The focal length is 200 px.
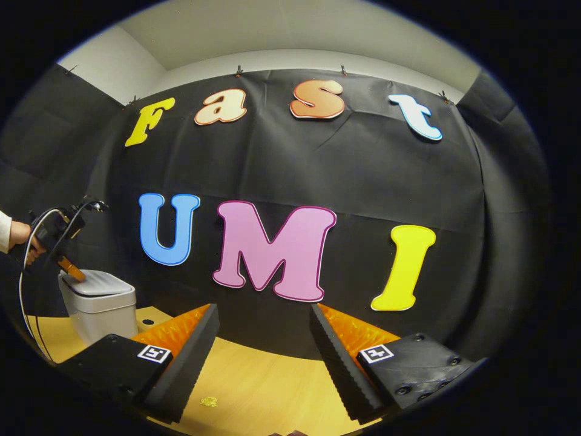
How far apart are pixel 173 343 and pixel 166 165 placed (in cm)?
74.1

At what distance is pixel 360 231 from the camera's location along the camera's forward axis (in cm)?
47.1

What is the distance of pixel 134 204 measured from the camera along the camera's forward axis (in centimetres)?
61.0

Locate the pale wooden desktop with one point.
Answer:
(257, 387)

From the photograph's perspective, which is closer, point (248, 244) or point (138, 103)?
point (248, 244)

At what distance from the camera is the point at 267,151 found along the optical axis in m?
0.540

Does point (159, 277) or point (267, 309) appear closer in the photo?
point (267, 309)

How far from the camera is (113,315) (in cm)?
25.2

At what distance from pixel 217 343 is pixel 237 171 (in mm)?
705

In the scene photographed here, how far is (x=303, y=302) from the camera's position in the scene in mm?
484

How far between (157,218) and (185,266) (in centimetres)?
23.4

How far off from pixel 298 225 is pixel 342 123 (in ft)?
1.255

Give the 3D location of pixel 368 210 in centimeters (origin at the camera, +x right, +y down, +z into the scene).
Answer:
(20.7, -2.3, 47.2)

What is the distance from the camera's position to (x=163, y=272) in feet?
1.863

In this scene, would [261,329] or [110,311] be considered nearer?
[110,311]

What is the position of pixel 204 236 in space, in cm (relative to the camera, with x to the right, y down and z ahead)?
(-26.6, 6.5, 54.6)

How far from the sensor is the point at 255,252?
1.667ft

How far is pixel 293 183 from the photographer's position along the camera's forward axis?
0.511m
